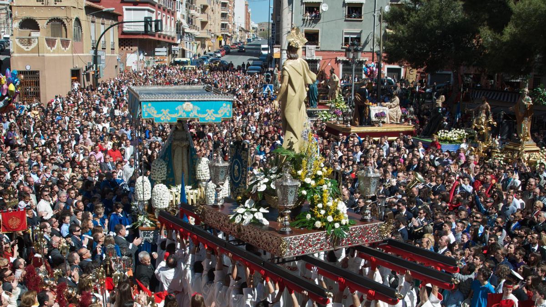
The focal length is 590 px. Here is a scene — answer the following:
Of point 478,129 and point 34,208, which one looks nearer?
point 34,208

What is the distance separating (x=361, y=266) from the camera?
716cm

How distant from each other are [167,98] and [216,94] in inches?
39.6

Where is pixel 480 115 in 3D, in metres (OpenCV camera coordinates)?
(6.38, -1.16, 18.00)

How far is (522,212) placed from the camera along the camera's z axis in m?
9.65

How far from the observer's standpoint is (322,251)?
21.5ft

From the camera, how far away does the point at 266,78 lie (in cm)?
3709

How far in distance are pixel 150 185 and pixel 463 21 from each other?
22644 millimetres

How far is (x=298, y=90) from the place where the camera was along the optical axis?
7855 millimetres

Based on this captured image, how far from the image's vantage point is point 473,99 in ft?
96.4

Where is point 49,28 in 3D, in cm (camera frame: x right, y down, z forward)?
(-1198, -670, 3134)

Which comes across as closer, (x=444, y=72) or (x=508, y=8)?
(x=508, y=8)

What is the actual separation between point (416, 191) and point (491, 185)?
1855mm

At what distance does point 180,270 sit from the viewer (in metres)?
8.02

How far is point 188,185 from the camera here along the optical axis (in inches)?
468

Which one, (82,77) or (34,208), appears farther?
(82,77)

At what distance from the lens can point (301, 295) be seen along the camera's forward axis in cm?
662

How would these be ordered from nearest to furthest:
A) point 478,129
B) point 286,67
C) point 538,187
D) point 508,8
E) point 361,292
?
point 361,292 < point 286,67 < point 538,187 < point 478,129 < point 508,8

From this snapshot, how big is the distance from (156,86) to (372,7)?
3218cm

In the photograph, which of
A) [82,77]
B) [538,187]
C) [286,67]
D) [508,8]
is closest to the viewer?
[286,67]

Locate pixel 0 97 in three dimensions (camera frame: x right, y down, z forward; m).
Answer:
(-7.66, -1.59, 16.44)

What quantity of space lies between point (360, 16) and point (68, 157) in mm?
32781

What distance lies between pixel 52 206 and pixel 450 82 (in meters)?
30.9
